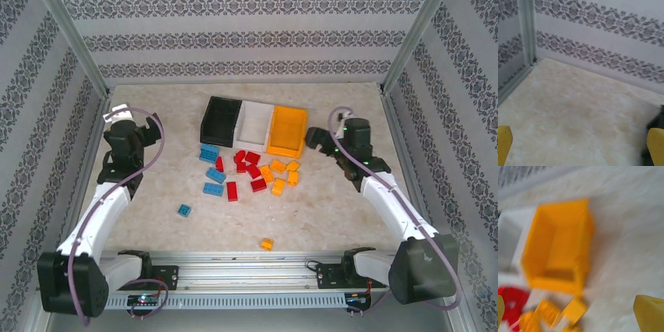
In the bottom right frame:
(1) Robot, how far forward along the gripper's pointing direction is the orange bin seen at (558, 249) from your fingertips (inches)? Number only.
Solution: 9.2
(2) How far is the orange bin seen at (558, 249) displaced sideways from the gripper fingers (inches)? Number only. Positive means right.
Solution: -1.0
